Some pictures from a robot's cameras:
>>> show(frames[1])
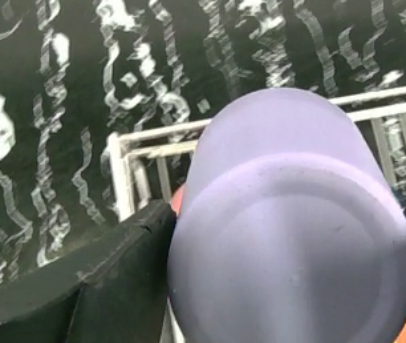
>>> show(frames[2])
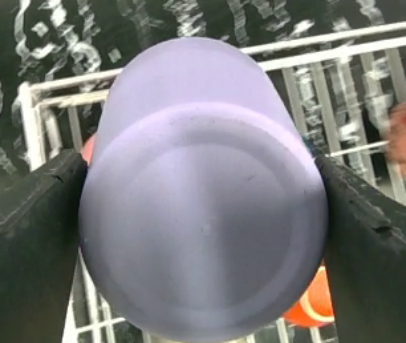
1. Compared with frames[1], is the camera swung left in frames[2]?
No
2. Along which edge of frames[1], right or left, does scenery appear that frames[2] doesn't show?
Left
